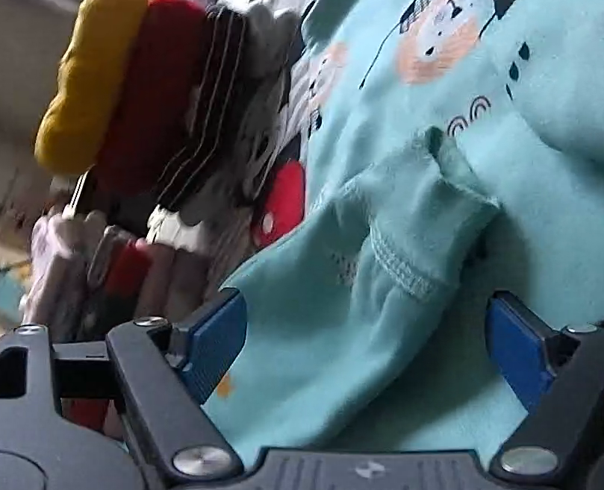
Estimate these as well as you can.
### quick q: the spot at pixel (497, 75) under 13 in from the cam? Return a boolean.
true

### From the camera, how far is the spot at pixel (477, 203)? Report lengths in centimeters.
Looks like 13.9 cm.

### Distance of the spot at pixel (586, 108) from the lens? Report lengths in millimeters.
113 mm from the camera.

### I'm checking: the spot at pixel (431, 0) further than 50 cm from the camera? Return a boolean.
false

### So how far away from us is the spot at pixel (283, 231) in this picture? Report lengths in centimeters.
34.1 cm or so.

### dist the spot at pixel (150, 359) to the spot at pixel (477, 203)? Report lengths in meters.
About 0.092 m apart.

